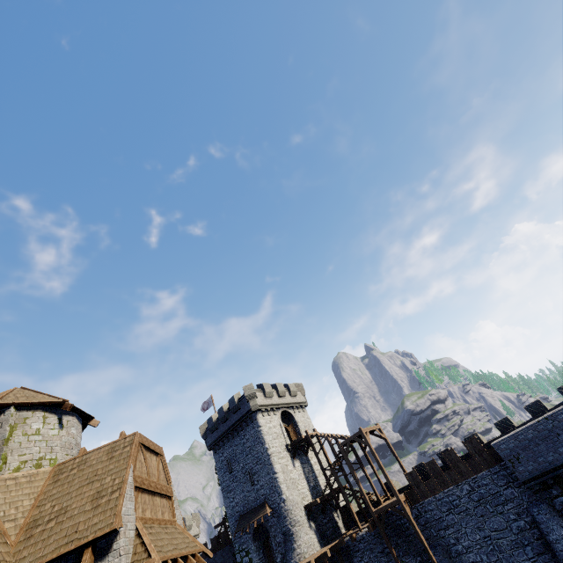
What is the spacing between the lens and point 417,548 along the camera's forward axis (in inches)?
918

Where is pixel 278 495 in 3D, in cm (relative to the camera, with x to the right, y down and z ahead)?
(-32, 2219, 2916)

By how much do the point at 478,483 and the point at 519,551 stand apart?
401 cm

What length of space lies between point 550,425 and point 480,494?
7441 mm

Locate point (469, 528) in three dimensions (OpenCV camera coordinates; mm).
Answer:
(14365, 18873, 21531)

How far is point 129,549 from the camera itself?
26.8 ft

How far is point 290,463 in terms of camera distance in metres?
32.0

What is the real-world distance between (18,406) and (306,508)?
2771 cm

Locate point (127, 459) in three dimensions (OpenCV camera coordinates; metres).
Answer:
(-5.58, 6.44, 10.17)

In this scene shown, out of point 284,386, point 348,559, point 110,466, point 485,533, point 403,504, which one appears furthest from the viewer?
point 284,386

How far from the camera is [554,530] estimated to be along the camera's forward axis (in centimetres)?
1819

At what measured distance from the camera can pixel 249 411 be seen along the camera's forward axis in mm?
34250

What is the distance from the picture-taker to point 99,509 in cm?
855

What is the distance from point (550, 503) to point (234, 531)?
2974 centimetres

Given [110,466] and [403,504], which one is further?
[403,504]

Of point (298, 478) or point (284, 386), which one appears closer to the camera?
point (298, 478)

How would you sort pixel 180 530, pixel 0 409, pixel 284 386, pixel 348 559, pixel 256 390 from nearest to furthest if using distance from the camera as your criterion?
pixel 0 409
pixel 180 530
pixel 348 559
pixel 256 390
pixel 284 386

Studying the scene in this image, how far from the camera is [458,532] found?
21875 mm

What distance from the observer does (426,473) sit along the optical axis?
2730 cm

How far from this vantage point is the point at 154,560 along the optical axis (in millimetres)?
7855

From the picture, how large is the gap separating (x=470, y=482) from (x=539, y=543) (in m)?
4.48

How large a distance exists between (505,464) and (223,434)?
96.0ft

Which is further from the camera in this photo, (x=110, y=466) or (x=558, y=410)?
(x=558, y=410)
